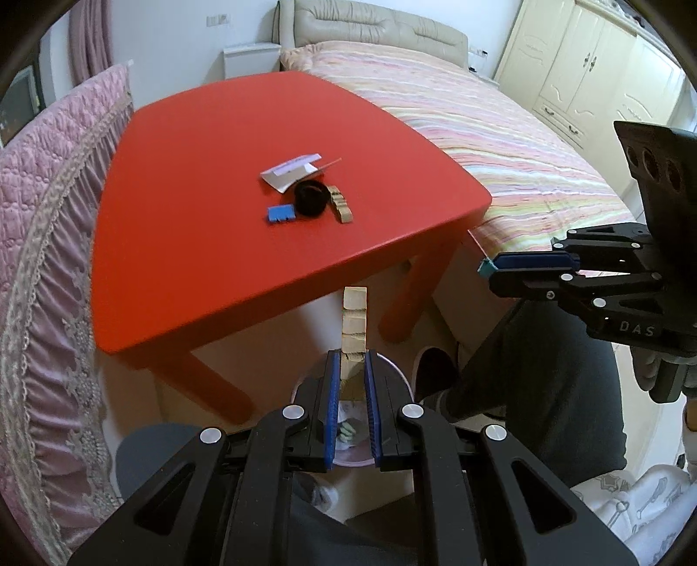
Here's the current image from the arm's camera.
spatial distance pixel (407, 205) to pixel (414, 106) (centimetres): 61
pixel (407, 205) observed depth (centimetres): 29
distance pixel (539, 321) to pixel (211, 331) (centimetres): 36
measured depth of pixel (539, 321) (centimetres): 28
